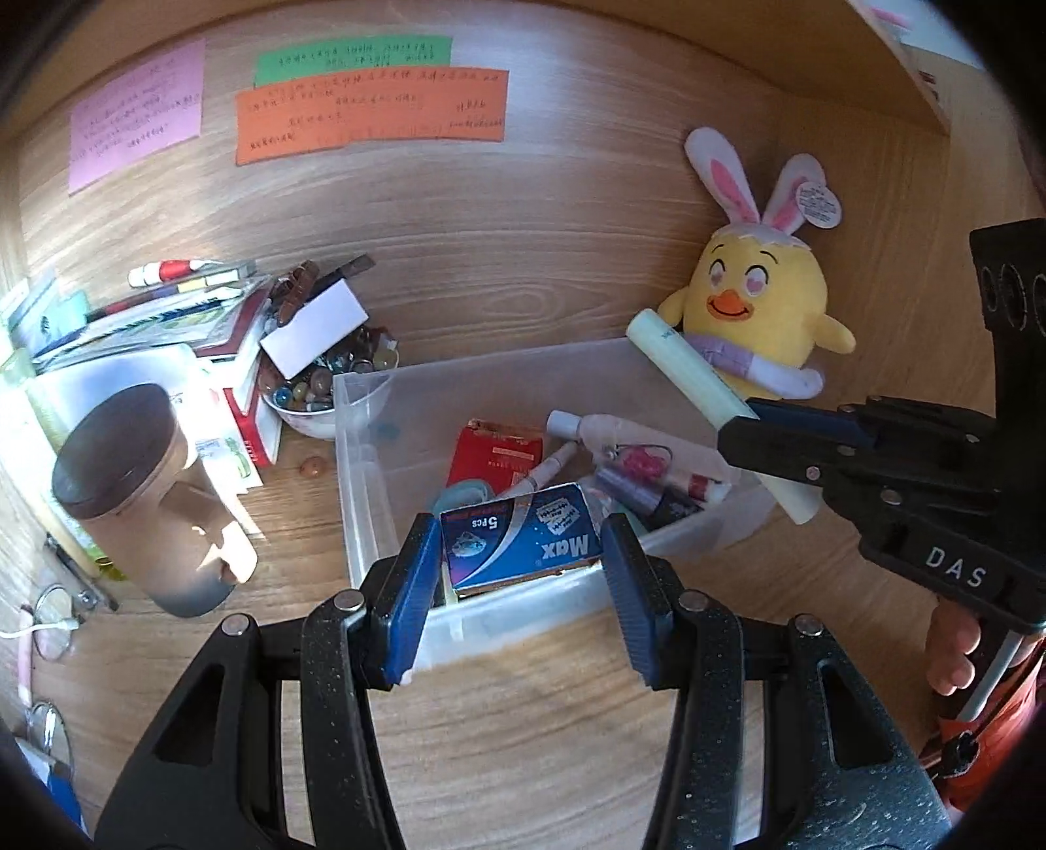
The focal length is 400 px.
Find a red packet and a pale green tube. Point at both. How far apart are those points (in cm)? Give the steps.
Red packet: pixel (491, 452), depth ≈ 25.3 cm
Pale green tube: pixel (670, 352), depth ≈ 14.4 cm
Difference in the image plane ≈ 8.8 cm
Depth difference = 25.3 - 14.4 = 10.9 cm
Total distance = √(difference in the image plane² + depth difference²) = √(8.8² + 10.9²) = 14.0 cm
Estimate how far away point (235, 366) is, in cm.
19.8
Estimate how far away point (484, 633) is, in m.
0.160
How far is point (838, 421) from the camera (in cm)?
11.4
